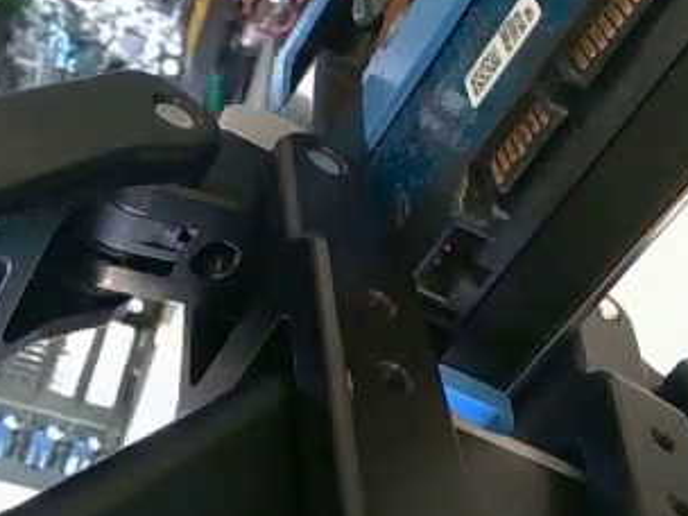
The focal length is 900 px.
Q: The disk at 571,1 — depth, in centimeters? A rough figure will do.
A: 10cm.
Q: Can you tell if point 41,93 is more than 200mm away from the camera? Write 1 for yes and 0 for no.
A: 0
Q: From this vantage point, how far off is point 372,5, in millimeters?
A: 165mm.
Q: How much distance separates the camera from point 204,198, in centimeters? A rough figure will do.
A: 11cm.
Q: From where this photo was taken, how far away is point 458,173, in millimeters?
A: 111mm.
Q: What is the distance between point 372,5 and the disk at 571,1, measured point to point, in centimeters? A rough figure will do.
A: 7cm.
